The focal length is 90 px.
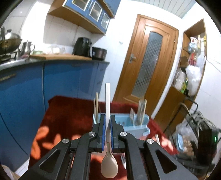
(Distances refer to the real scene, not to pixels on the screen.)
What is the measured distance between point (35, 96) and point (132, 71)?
4.718 ft

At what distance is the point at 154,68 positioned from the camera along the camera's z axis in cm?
130.3

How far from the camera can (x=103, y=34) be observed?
135.0 cm

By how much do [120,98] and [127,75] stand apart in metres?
0.464

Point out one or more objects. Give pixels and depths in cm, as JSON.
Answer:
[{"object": "spoon", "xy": [109, 166], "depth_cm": 8.9}]

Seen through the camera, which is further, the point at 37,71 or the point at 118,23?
the point at 118,23

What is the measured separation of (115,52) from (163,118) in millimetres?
1387

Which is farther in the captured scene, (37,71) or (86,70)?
(86,70)

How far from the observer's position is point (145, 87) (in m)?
1.466

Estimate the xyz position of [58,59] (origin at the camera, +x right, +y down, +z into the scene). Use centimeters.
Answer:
(-35.0, -24.8, 48.6)

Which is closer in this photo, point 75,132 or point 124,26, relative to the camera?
point 75,132

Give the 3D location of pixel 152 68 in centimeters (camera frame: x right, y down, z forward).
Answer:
(78.0, -46.3, 131.3)

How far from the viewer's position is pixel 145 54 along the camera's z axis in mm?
1272

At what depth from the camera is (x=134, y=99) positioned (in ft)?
5.188

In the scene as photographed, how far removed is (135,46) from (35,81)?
149.6 cm

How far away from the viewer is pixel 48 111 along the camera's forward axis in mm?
305

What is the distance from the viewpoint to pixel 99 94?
1.787 metres

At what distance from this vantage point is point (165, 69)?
1.221m
